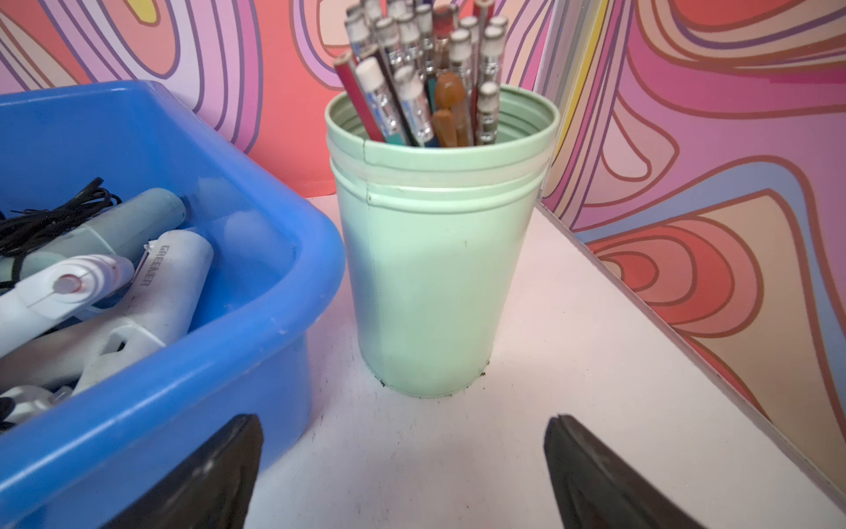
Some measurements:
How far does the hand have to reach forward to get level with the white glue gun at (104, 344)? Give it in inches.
2.9 in
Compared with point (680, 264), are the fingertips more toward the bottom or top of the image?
bottom
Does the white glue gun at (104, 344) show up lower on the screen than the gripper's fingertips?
no
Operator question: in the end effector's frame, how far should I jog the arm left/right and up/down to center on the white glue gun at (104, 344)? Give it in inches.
left: 7.3 in; down: 1.3 in
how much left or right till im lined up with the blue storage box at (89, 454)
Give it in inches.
left: 2.7 in
